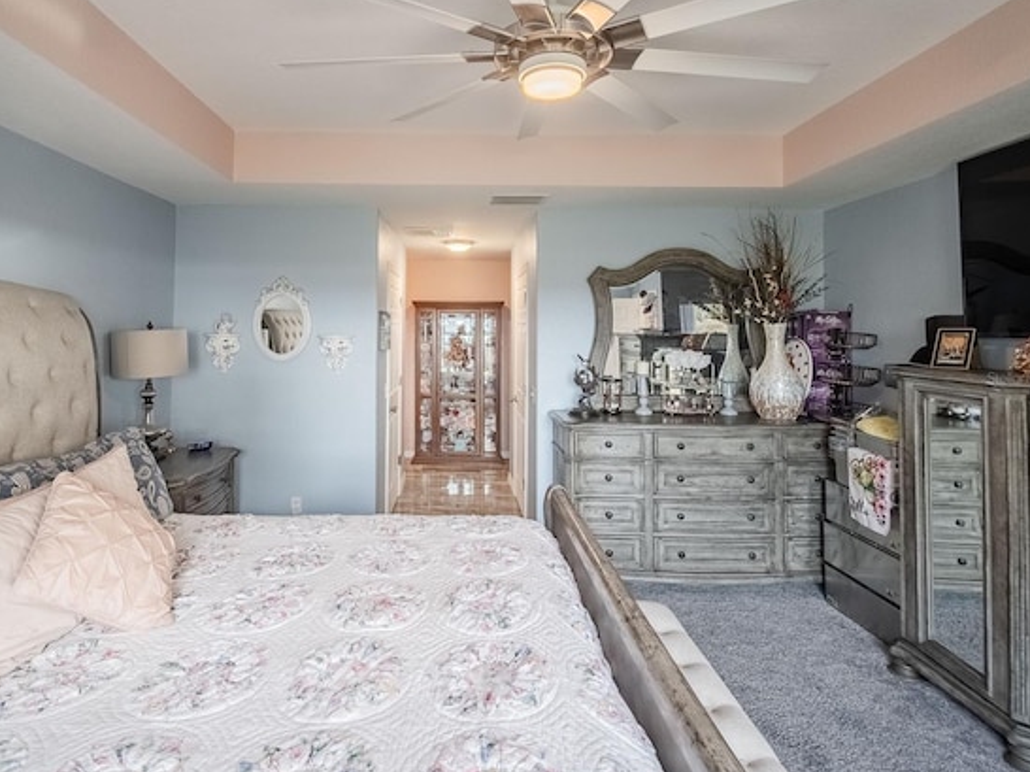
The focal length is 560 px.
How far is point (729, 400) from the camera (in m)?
3.86
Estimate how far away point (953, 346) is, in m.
2.54
